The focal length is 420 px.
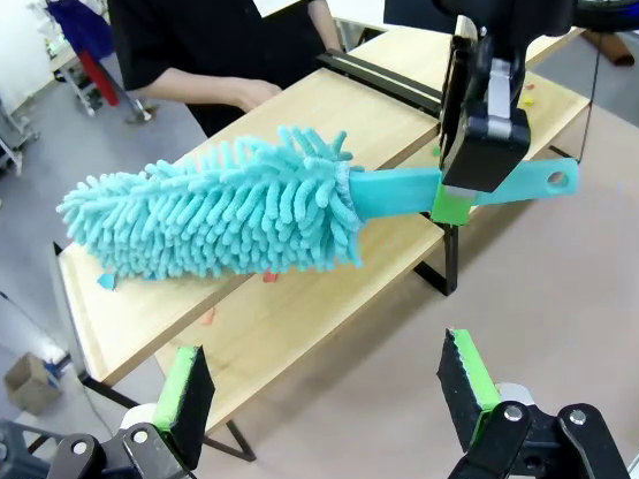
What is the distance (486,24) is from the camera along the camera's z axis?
0.480ft

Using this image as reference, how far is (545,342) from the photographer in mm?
550

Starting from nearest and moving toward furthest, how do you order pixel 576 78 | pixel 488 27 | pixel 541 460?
pixel 541 460, pixel 488 27, pixel 576 78

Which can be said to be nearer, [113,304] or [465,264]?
[113,304]

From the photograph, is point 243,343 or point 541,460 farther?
point 243,343

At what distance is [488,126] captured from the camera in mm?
151

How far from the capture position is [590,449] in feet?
0.238

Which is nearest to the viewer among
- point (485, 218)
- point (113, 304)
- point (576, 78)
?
point (113, 304)

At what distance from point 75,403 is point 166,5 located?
1806 mm

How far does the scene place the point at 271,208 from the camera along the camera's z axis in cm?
25.2

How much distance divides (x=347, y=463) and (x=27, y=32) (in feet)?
19.325

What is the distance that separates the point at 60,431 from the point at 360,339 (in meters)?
1.762

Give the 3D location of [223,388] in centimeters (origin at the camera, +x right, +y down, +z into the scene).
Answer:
(-11.4, 17.7, 46.7)

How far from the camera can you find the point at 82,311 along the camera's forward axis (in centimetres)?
35.7

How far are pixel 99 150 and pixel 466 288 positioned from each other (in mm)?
3320

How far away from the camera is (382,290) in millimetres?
498

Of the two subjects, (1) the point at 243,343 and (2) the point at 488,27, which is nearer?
(2) the point at 488,27

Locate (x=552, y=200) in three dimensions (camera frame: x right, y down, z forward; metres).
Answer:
(0.432, -0.073, 0.691)

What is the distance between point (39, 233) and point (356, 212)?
3185 mm

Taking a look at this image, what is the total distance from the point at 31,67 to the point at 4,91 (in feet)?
1.641

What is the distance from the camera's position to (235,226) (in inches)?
10.56

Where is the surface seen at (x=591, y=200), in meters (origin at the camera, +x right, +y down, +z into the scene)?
(0.512, -0.074, 0.669)

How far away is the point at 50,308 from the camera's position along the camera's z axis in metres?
2.116
